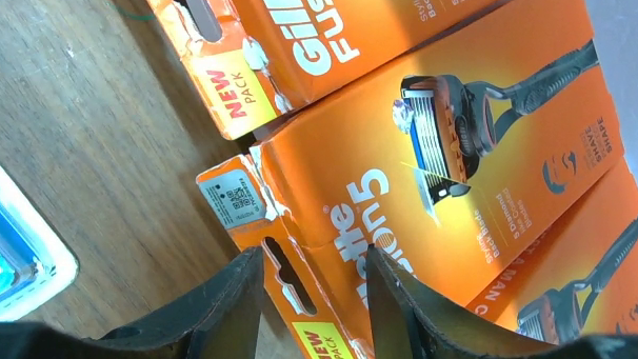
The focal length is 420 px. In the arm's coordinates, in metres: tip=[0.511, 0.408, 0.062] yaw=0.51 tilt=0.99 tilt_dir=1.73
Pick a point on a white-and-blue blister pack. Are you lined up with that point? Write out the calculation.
White-and-blue blister pack: at (24, 264)
Spot straight below the gripper: (313, 255)
Error right in the image ≈ -0.090 m
Error up in the image ≈ -0.001 m
Image right, in the arm's axes = (cos(yaw), sin(yaw)) = (cos(0.51), sin(0.51)) = (0.873, 0.488)
Image up, in the arm's axes = (-sin(yaw), cos(yaw)) = (-0.488, 0.873)
Move = error right × image right + error up × image up = -0.090 × (0.873, 0.488) + (-0.001) × (-0.488, 0.873) = (-0.078, -0.045) m
Target = tip + move = (0.511, 0.408) + (-0.078, -0.045) = (0.433, 0.363) m
Length of the move = √((-0.078)² + (-0.045)²) = 0.090 m
Lined up (within 0.02 m)? 0.090 ≥ 0.02, so no
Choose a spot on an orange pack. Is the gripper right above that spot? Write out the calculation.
Orange pack: at (442, 161)
Spot straight below the gripper: (313, 255)
Error right in the image ≈ 0.046 m
Error up in the image ≈ 0.035 m
Image right, in the arm's axes = (cos(yaw), sin(yaw)) = (cos(0.51), sin(0.51)) = (0.873, 0.488)
Image up, in the arm's axes = (-sin(yaw), cos(yaw)) = (-0.488, 0.873)
Move = error right × image right + error up × image up = 0.046 × (0.873, 0.488) + 0.035 × (-0.488, 0.873) = (0.023, 0.053) m
Target = tip + move = (0.511, 0.408) + (0.023, 0.053) = (0.534, 0.461) m
Length of the move = √(0.023² + 0.053²) = 0.058 m
Lined up (within 0.02 m)? 0.058 ≥ 0.02, so no
